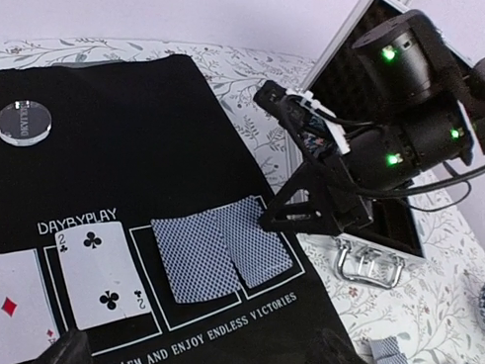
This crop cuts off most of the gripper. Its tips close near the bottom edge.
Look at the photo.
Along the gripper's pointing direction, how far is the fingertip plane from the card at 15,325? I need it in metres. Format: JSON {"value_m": 0.076}
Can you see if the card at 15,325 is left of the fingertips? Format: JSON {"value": true}
